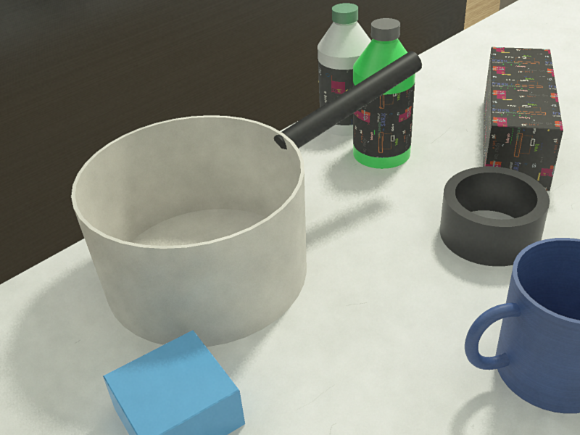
The real-world distance between pixel (146, 306) and the bottle at (388, 112) is approximately 34.0 cm.
The distance from pixel (64, 50) to the box at (176, 391) is 62.0 cm.
Along the camera's viewing axis, the box at (176, 391) is 48.4 cm out.
The Euclidean distance from pixel (478, 138) to the pot at (204, 203) measures 34.2 cm.
